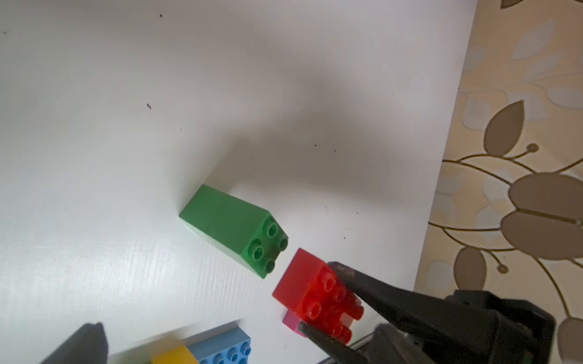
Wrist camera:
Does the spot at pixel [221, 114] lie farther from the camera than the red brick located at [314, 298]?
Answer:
Yes
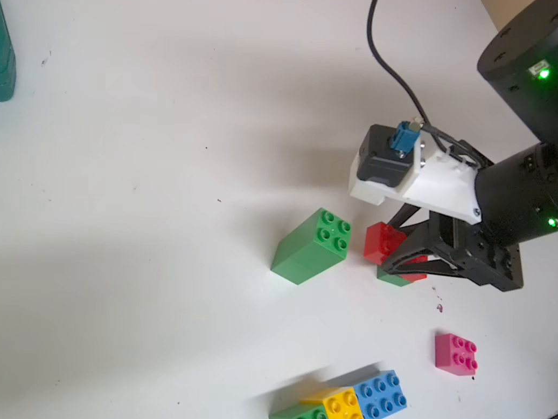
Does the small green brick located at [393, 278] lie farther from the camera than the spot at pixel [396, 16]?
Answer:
No
